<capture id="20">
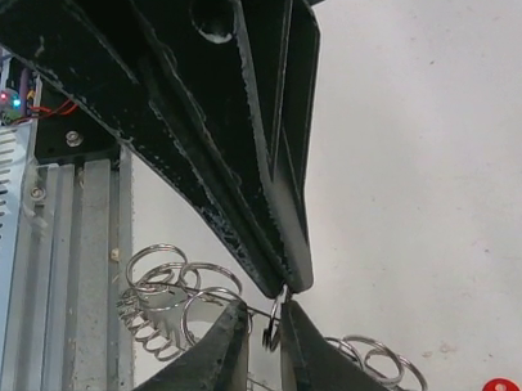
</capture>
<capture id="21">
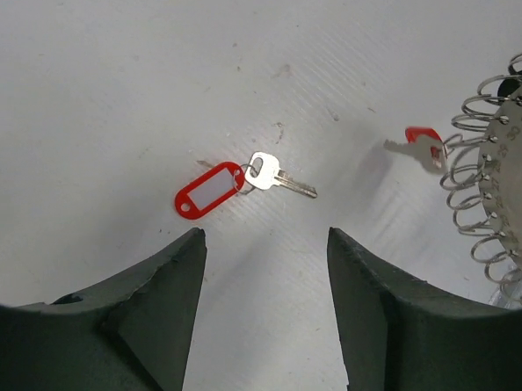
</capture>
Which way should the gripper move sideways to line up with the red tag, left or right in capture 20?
right
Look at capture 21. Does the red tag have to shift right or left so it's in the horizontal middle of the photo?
left
